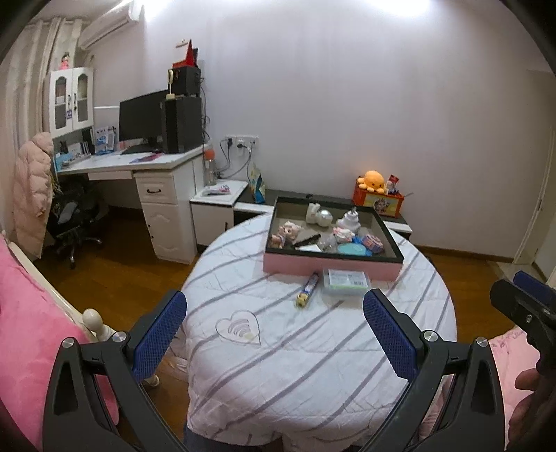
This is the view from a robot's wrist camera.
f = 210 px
How far back from the lens is the surface at (229,91)? In centimetres, please. A rough figure will do. Digits only.
Answer: 126
Estimate depth: the surface at (400,131). In centimetres, please. A rough figure will do. Digits only.
Answer: 122
nearer the camera? the surface at (242,59) or the surface at (307,387)
Answer: surface at (307,387)
Would you say the surface at (395,315) is behind the surface at (278,221), depth-wise, from the camera's view? Answer yes or no.
Answer: No
